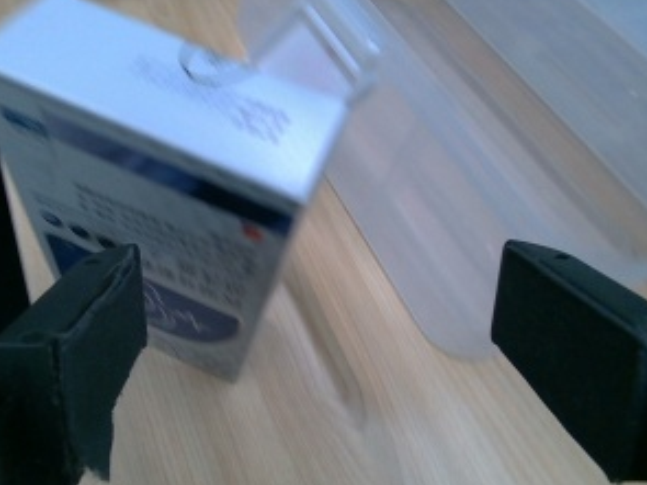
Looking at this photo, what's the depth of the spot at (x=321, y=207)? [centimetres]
28.0 cm

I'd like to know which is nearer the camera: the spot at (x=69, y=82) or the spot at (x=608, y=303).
the spot at (x=608, y=303)

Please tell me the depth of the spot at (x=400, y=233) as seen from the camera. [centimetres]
28.4 cm

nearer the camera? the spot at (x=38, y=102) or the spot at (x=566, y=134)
the spot at (x=38, y=102)

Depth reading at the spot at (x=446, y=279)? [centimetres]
27.4 cm

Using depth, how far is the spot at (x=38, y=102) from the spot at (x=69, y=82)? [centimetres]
0.9 cm

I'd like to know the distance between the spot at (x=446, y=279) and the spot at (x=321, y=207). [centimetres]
8.1 cm

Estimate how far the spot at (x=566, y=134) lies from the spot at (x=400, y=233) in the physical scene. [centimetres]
18.9 cm

